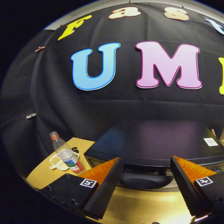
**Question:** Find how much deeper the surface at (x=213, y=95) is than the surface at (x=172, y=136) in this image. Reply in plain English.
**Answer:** 13.6 centimetres.

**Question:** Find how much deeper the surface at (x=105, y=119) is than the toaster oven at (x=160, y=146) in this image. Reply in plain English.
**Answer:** 40.8 centimetres.

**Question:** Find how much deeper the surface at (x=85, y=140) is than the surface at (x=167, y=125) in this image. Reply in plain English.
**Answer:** 31.6 centimetres.

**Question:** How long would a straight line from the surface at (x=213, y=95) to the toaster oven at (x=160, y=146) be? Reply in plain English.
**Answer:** Straight line: 49.8 centimetres.

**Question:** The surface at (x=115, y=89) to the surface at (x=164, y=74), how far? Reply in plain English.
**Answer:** Close to 26.0 centimetres.

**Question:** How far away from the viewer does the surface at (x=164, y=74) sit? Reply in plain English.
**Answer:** The depth is 40.9 centimetres.

